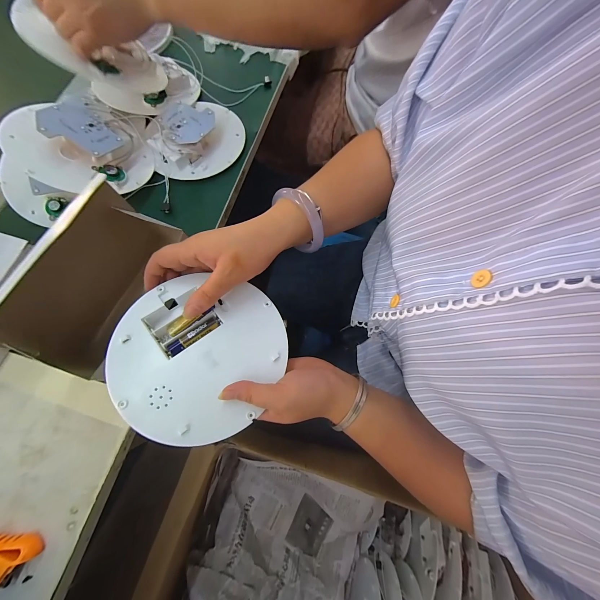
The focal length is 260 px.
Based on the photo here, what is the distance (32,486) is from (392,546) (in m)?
0.563

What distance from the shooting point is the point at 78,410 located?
0.906 ft

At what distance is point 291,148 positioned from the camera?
0.676m

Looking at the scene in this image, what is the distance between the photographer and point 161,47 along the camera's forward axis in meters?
0.410

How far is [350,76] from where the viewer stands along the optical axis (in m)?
0.592

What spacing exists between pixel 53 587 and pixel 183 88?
627mm

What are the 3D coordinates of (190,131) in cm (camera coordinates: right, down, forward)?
(-15.3, -23.4, 35.8)

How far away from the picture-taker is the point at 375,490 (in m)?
0.382

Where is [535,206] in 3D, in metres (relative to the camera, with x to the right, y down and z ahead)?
(0.141, -0.056, 0.154)

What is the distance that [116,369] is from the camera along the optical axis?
0.704 feet

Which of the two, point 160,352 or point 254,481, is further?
point 254,481

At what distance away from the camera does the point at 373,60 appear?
0.515 metres

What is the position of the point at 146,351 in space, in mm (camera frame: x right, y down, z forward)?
(-134, 45, 225)

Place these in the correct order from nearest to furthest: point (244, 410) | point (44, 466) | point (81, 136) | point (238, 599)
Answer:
point (244, 410)
point (44, 466)
point (81, 136)
point (238, 599)

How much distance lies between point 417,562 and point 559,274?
1.871 feet

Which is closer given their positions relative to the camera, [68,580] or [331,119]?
[68,580]

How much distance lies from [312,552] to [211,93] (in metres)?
0.798

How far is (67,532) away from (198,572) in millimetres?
304

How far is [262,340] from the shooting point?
0.248m

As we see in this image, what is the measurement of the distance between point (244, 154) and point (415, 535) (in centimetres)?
74.1

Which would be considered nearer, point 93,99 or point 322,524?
point 93,99

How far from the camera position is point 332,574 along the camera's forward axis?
0.454 m

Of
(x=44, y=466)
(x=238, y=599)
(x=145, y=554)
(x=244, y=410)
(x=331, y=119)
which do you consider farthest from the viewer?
(x=331, y=119)
